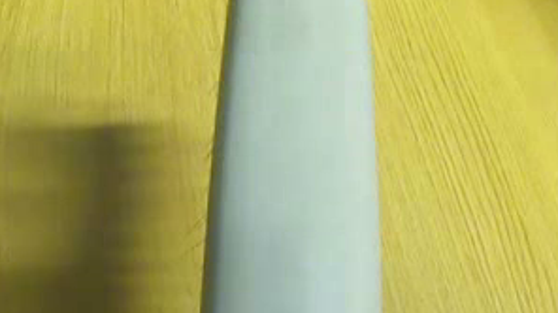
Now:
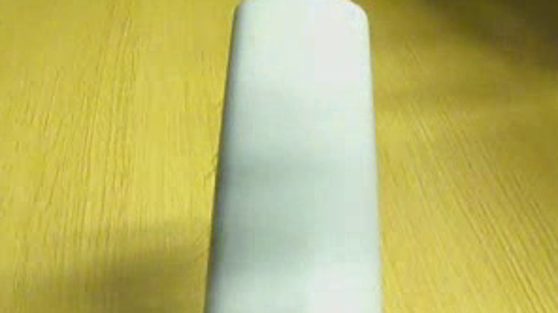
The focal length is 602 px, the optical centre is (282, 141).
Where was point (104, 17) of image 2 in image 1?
out of view
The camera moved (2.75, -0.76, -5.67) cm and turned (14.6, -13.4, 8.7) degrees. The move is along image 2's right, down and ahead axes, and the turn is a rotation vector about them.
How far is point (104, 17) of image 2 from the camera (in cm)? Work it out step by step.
Match in image 1: out of view, so can't triangulate
Estimated depth ≈ 50.8 cm
